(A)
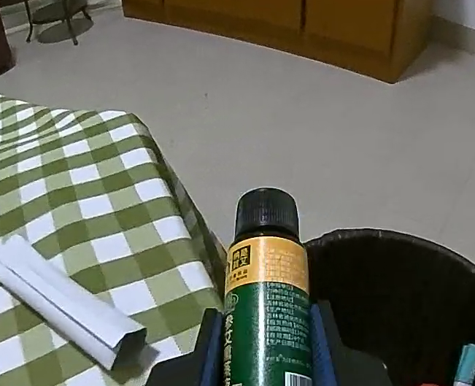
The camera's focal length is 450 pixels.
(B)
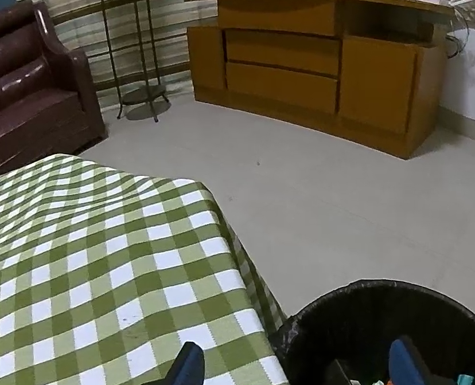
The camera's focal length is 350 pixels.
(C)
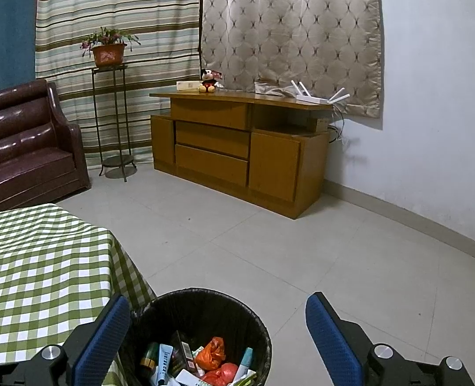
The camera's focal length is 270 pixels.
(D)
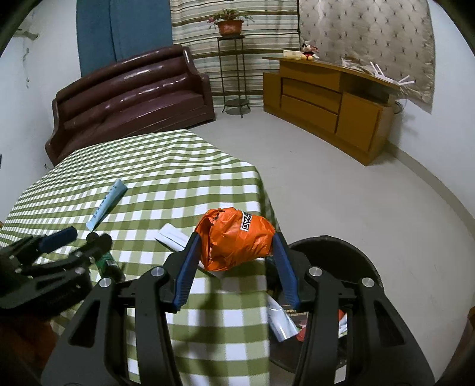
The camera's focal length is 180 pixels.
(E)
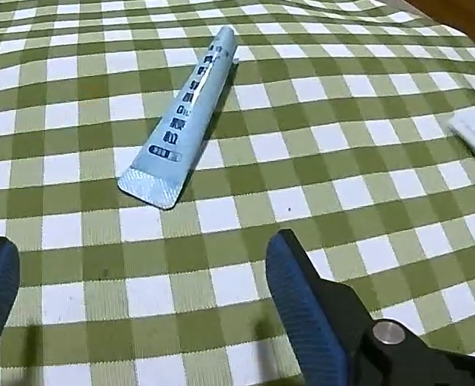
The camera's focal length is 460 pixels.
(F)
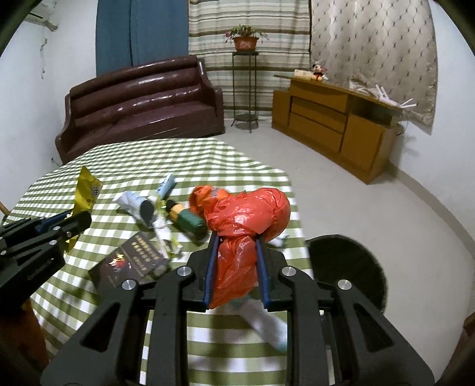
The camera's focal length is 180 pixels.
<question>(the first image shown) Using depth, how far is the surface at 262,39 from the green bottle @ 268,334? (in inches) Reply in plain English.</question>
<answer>The Euclidean distance from the surface at 262,39 to the green bottle @ 268,334 measures 63.1 inches.</answer>
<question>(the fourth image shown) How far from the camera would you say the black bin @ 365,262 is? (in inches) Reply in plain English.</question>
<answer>The estimated depth of the black bin @ 365,262 from the camera is 9.0 inches.</answer>
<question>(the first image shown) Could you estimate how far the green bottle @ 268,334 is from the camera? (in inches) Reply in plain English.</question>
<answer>The green bottle @ 268,334 lies at roughly 4.0 inches from the camera.</answer>
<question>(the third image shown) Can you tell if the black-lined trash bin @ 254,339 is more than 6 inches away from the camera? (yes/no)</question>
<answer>Yes.</answer>
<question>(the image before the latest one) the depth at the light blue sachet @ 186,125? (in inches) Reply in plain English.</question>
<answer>The distance between the lens and the light blue sachet @ 186,125 is 7.0 inches.</answer>
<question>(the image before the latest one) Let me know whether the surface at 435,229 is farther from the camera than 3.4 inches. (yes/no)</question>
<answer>Yes.</answer>
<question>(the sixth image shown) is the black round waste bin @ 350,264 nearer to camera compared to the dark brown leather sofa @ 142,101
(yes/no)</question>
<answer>Yes.</answer>
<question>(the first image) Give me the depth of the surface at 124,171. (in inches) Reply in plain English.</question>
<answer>The surface at 124,171 appears at a camera distance of 8.5 inches.</answer>
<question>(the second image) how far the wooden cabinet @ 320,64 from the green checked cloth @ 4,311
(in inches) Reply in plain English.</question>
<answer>Going straight from the wooden cabinet @ 320,64 to the green checked cloth @ 4,311 covers 56.8 inches.</answer>
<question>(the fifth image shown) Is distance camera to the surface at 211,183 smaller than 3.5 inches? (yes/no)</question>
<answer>No.</answer>
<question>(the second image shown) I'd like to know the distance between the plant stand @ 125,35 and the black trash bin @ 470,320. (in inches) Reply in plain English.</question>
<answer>Straight-line distance, the plant stand @ 125,35 to the black trash bin @ 470,320: 84.2 inches.</answer>
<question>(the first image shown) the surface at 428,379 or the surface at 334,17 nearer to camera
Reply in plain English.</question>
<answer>Between the surface at 428,379 and the surface at 334,17, the one closer to the camera is the surface at 428,379.</answer>
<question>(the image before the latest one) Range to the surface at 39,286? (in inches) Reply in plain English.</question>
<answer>The surface at 39,286 sits 5.5 inches from the camera.</answer>
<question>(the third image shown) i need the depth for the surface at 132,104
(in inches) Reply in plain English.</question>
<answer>The distance between the lens and the surface at 132,104 is 83.7 inches.</answer>
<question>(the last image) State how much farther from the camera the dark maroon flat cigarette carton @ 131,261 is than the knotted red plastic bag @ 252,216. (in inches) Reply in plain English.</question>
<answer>From the camera, the dark maroon flat cigarette carton @ 131,261 is more distant than the knotted red plastic bag @ 252,216 by 1.9 inches.</answer>
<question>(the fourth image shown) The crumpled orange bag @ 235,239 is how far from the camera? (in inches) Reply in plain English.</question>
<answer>Looking through the camera, the crumpled orange bag @ 235,239 is about 4.2 inches away.</answer>
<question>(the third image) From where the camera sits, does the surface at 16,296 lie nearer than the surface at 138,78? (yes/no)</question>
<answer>Yes.</answer>
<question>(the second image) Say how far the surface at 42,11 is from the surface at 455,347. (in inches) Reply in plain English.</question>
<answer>A straight line from the surface at 42,11 to the surface at 455,347 would be 95.4 inches long.</answer>
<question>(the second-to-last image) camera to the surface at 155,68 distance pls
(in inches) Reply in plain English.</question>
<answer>The distance from the camera to the surface at 155,68 is 8.0 inches.</answer>
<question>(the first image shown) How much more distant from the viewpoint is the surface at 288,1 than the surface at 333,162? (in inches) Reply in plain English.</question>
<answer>Compared with the surface at 333,162, the surface at 288,1 is farther from the lens by 11.9 inches.</answer>
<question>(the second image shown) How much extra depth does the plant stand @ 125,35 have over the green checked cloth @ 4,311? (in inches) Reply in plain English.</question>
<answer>Taking the green checked cloth @ 4,311 as the reference, the plant stand @ 125,35 is farther away by 67.2 inches.</answer>
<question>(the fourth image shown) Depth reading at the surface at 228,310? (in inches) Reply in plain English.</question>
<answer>The surface at 228,310 is at a depth of 4.6 inches.</answer>
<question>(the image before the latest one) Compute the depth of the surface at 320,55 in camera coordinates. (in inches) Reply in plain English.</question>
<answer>The surface at 320,55 lies at roughly 8.9 inches from the camera.</answer>
